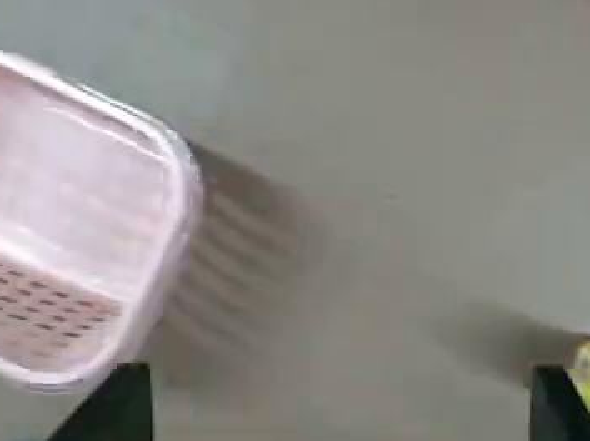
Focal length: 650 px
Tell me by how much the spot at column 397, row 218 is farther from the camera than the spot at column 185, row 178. About 170 millimetres.
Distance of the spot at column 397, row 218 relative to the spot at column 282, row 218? About 109 millimetres.
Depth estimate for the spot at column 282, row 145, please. About 620 millimetres.
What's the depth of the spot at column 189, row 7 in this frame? About 619 millimetres.
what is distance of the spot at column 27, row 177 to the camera About 632 millimetres.
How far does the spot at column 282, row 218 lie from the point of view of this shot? About 624 millimetres.
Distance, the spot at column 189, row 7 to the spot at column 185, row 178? About 247 millimetres.
